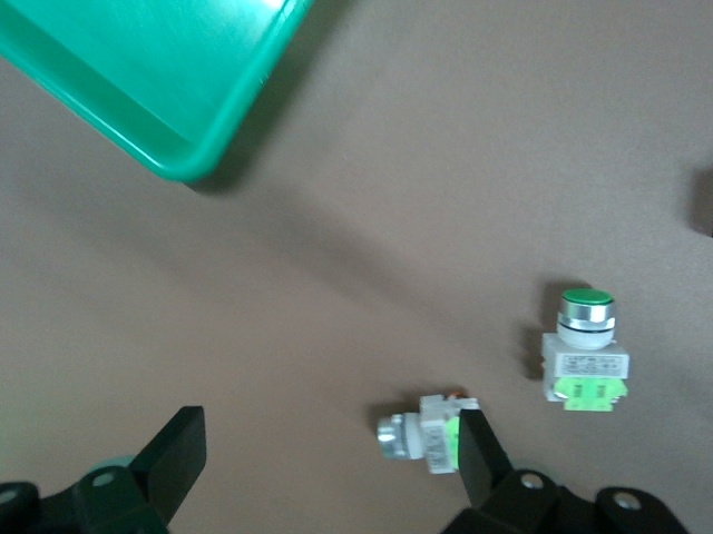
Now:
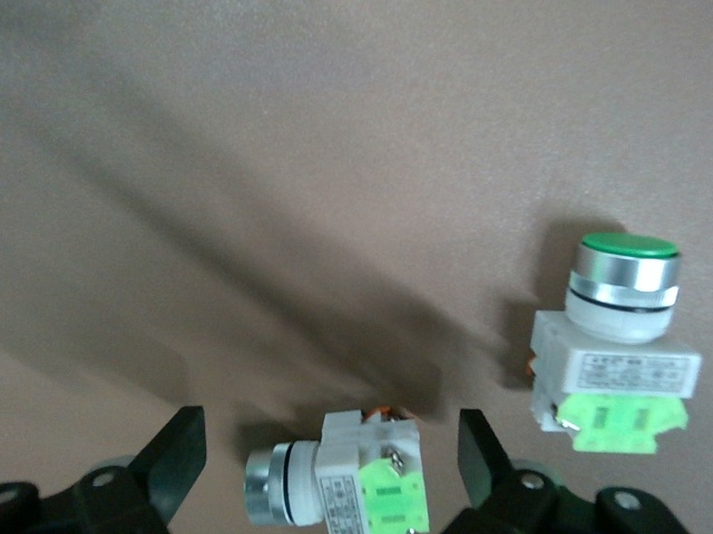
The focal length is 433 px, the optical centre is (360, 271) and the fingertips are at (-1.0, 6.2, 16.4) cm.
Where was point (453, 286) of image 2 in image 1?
[493, 321]
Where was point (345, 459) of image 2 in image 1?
[436, 418]
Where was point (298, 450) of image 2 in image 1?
[407, 416]
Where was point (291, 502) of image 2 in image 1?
[406, 444]
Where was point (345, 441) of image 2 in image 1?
[435, 409]
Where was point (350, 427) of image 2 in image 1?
[437, 402]
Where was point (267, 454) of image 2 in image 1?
[389, 420]
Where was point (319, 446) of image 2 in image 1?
[419, 414]
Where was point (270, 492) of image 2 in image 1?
[393, 440]
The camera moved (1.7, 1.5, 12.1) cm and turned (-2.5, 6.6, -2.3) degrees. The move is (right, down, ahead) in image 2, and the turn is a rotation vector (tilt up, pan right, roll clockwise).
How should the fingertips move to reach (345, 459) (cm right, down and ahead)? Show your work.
Same point in image 1: (436, 418)
Lens distortion: small
Without the rotation = (436, 418) rotated by (2.5, -6.6, 2.3) degrees = (379, 397)
Parallax in y = 397 − 459 = -62 px
Pixels from centre = 397 − 271 = 126 px
Depth = (focal length × move down − pixels from centre × move ahead) ÷ parallax = (433 × 1.5 − 126 × 12.1) ÷ (-62) = (649.5 − 1524.6) ÷ (-62) = -875.1 ÷ (-62) = 14.1 cm
Right of the camera = (x − centre x) × depth ÷ focal length = (345 − 360) × 14.1 ÷ 433 = -0.5 cm
Down from the camera = (y − centre y) × depth ÷ focal length = (459 − 271) × 14.1 ÷ 433 = 6.1 cm
Offset = (right, down, depth) − fingertips = (-0.5, 6.1, 14.1) − (-1.0, 6.2, 16.4) = (0.5, -0.1, -2.3) cm
Between the fingers? yes
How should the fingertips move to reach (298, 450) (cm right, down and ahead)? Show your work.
Same point in image 1: (407, 416)
Lens distortion: small
Without the rotation = (407, 416) rotated by (2.5, -6.6, 2.3) degrees = (351, 395)
Parallax in y = 395 − 450 = -55 px
Pixels from centre = 395 − 271 = 124 px
Depth = (focal length × move down − pixels from centre × move ahead) ÷ parallax = (433 × 1.5 − 124 × 12.1) ÷ (-55) = (649.5 − 1500.4) ÷ (-55) = -850.9 ÷ (-55) = 15.5 cm
Right of the camera = (x − centre x) × depth ÷ focal length = (298 − 360) × 15.5 ÷ 433 = -2.2 cm
Down from the camera = (y − centre y) × depth ÷ focal length = (450 − 271) × 15.5 ÷ 433 = 6.4 cm
Offset = (right, down, depth) − fingertips = (-2.2, 6.4, 15.5) − (-1.0, 6.2, 16.4) = (-1.2, 0.2, -0.9) cm
Between the fingers? yes
